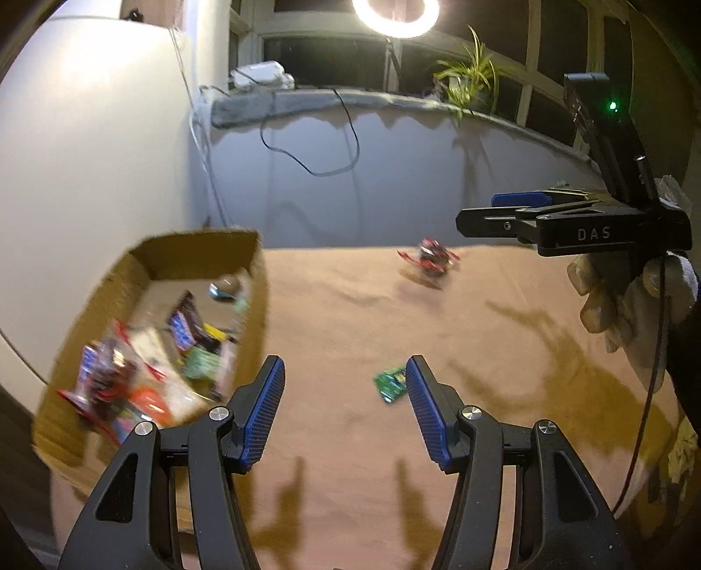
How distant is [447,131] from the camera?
59.8 centimetres

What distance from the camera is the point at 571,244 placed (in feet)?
0.31

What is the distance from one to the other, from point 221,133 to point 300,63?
631mm

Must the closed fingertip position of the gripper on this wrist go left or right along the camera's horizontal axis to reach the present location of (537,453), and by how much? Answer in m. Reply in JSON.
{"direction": "right", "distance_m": 0.055}

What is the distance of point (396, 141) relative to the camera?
0.61 metres

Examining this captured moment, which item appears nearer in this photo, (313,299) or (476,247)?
(313,299)

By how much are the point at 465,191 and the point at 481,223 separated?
700mm

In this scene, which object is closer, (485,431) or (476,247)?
(485,431)

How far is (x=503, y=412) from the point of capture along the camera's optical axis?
187mm

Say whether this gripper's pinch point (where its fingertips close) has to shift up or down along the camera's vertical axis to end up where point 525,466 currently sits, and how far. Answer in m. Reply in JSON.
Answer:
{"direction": "down", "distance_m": 0.021}

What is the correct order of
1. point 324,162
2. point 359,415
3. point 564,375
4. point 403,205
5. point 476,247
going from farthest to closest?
1. point 403,205
2. point 324,162
3. point 476,247
4. point 564,375
5. point 359,415

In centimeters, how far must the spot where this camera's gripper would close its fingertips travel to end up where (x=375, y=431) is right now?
8.6

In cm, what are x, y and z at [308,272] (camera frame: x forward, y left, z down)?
(30.4, 4.3, -2.1)

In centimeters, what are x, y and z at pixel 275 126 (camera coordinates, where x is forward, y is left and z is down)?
(54.7, 17.1, -39.7)

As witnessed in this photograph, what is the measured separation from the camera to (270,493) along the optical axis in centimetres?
13.6

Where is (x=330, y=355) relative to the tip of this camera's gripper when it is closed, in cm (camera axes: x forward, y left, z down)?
(9.6, 1.3, 2.1)

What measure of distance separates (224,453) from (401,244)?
2.715 feet

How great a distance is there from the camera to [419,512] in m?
0.13

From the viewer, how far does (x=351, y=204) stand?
2.382 feet

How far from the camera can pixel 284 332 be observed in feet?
0.79

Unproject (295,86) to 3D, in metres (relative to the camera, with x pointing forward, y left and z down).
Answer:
(0.539, 0.129, -0.526)

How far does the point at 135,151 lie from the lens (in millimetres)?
288

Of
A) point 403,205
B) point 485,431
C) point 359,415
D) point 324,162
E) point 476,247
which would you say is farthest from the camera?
point 403,205

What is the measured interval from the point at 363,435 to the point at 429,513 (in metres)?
0.08

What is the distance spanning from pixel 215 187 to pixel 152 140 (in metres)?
0.29

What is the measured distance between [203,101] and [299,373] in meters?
0.67

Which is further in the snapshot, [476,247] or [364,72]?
[364,72]
